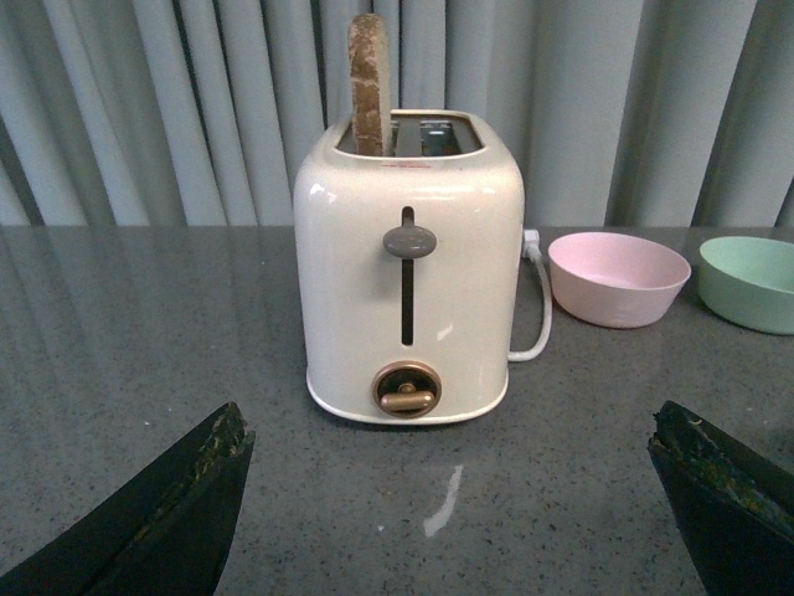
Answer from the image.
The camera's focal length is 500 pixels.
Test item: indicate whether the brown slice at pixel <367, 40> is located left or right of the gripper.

left

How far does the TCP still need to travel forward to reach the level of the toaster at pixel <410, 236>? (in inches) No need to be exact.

5 in

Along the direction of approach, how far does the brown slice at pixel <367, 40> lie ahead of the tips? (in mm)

239 mm

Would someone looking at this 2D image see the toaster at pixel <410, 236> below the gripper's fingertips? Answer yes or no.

no

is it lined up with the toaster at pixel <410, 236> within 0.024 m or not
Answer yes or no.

yes

